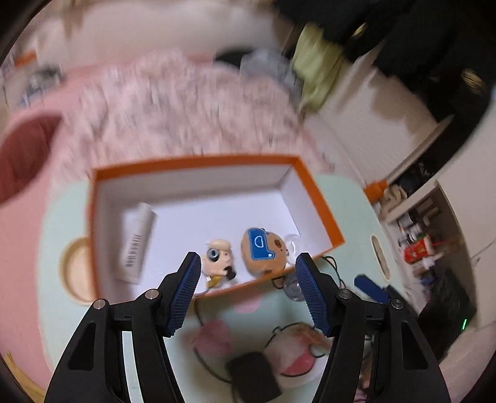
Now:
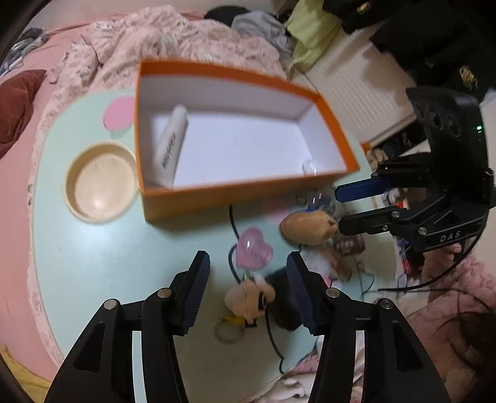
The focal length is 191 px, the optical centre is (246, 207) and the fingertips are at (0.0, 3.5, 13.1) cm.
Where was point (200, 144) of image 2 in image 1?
[168, 238]
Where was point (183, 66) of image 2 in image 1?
[142, 166]
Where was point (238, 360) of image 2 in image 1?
out of view
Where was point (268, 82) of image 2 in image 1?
[235, 161]
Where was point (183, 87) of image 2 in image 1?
[146, 183]
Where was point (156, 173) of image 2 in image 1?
[122, 271]
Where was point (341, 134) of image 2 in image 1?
[325, 202]
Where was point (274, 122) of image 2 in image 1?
[253, 195]
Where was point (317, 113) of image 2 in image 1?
[297, 179]
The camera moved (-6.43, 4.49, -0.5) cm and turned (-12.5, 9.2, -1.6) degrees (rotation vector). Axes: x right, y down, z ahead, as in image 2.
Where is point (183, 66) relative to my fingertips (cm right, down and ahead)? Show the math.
Match in image 1: (142, 166)
Lens distortion: noticeable, but triangulation still works here
Corrected for the turn = (142, 166) rotated by (12.5, -9.2, 1.6) degrees = (89, 107)
Disparity in x = 89 - 183 = -94 px
Pixels from centre = 89 - 246 = -157 px
Depth = (focal length · move right - pixels from centre · move ahead) / disparity = (191 · (-6.43) - (-157) · (-0.5)) / (-94) = (-1228.13 - 78.5) / (-94) = -1306.63 / (-94) = 13.9 cm
Right of the camera ≈ -6.1 cm
Down from the camera ≈ -13.6 cm
From the fingertips = (right, down, depth) - fingertips = (-6.1, -13.6, 13.9) - (0.0, 3.5, 13.1) = (-6.1, -17.1, 0.8) cm
Between the fingers? no
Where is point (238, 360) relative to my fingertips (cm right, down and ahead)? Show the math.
Match in image 1: out of view, so can't triangulate
Depth by eye ≈ 13.7 cm
Right of the camera ≈ -0.8 cm
Down from the camera ≈ 14.4 cm
From the fingertips = (right, down, depth) - fingertips = (-0.8, 14.4, 13.7) - (0.0, 3.5, 13.1) = (-0.8, 10.9, 0.6) cm
Between the fingers? no
